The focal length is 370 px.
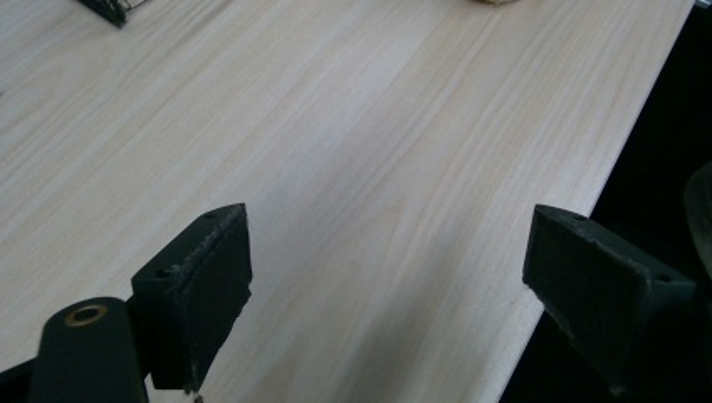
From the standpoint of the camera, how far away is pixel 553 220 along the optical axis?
8.7 centimetres

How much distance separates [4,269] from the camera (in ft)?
0.489

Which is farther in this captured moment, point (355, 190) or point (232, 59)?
point (232, 59)

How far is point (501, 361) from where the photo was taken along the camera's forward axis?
133mm

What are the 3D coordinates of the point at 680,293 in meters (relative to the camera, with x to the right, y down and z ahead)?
(0.056, 0.016, 0.063)

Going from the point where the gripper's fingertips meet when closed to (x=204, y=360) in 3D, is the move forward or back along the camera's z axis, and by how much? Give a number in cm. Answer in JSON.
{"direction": "back", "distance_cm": 4.1}

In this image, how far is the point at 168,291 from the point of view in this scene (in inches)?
2.49

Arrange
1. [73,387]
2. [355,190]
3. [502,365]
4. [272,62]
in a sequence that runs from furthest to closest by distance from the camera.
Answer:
[272,62] → [355,190] → [502,365] → [73,387]

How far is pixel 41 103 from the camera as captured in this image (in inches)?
7.00

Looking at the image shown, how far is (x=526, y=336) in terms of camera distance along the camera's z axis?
0.446 feet

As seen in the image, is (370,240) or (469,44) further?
(469,44)

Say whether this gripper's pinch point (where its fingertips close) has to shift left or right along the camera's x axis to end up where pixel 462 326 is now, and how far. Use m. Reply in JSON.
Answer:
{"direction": "right", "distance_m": 0.031}

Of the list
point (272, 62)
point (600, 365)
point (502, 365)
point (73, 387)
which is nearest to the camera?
point (73, 387)

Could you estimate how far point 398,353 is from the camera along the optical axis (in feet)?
0.443

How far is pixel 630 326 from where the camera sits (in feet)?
0.219

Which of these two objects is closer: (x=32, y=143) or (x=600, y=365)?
(x=600, y=365)

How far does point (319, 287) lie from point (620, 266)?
0.102 meters

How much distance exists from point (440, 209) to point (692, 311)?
0.095m

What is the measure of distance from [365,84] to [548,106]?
88 mm

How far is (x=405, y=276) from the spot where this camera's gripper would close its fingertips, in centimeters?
4.0

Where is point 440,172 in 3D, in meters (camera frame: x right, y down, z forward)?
(0.037, -0.013, 0.161)

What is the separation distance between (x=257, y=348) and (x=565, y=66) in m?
0.192

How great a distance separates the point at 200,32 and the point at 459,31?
5.37 inches

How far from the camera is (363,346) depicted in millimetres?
136

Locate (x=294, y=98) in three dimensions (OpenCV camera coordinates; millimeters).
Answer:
(-30, -50, 176)

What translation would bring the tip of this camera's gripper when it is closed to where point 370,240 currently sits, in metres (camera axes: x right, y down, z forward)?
(-0.004, 0.009, 0.037)

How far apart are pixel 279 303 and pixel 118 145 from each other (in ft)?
0.353
